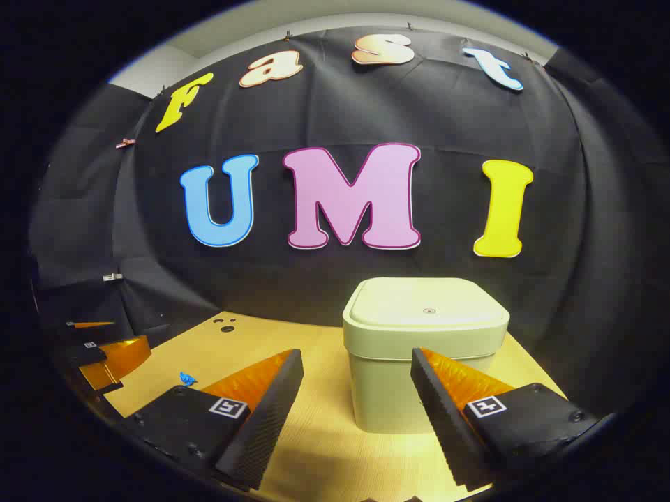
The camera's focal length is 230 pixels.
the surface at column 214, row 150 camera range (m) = 0.580
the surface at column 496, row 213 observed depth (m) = 0.451
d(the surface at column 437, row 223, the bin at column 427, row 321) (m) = 0.383
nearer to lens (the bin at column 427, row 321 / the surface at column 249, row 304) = bin at column 427, row 321
